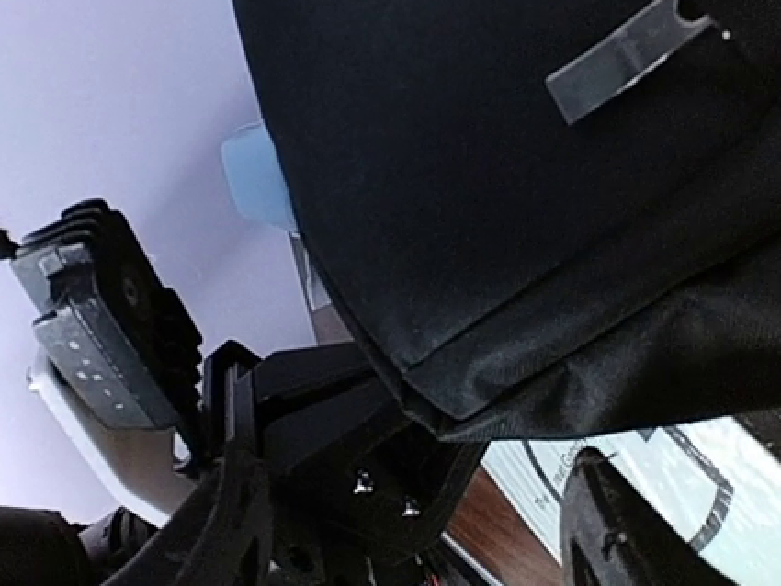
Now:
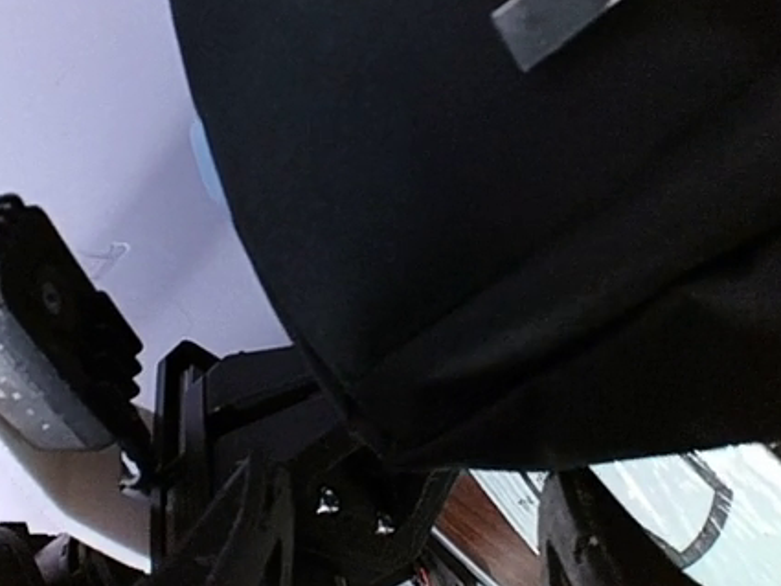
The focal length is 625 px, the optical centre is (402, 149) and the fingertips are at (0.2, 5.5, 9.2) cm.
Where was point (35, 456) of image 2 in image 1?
[104, 433]
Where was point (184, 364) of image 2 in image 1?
[229, 361]
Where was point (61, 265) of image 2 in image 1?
[137, 263]
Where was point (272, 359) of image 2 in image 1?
[316, 355]
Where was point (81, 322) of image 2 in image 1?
[153, 314]
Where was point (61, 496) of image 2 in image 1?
[123, 472]
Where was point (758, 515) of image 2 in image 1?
[755, 508]
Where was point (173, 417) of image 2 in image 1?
[220, 408]
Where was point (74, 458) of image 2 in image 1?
[136, 437]
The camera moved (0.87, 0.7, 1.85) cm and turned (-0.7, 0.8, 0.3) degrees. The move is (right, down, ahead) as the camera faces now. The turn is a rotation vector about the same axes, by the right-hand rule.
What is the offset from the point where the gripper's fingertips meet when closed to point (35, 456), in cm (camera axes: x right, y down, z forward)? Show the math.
In image 1: (104, 433)
Lens distortion: too large to triangulate
Depth by eye ≈ 10.5 cm
Right of the camera ≈ -7.8 cm
Down from the camera ≈ 6.5 cm
Offset = (right, down, depth) - fingertips = (-7.8, 6.5, 10.5) - (0.2, 5.5, 9.2) = (-8.0, 1.0, 1.3) cm
Is that point where the fingertips would close? no
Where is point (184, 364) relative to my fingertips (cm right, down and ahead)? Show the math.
In image 1: (229, 361)
Lens distortion: too large to triangulate
Depth by eye ≈ 17.5 cm
Right of the camera ≈ -6.7 cm
Down from the camera ≈ 6.6 cm
Offset = (right, down, depth) - fingertips = (-6.7, 6.6, 17.5) - (0.2, 5.5, 9.2) = (-6.9, 1.1, 8.3) cm
Is that point where the fingertips would close? no
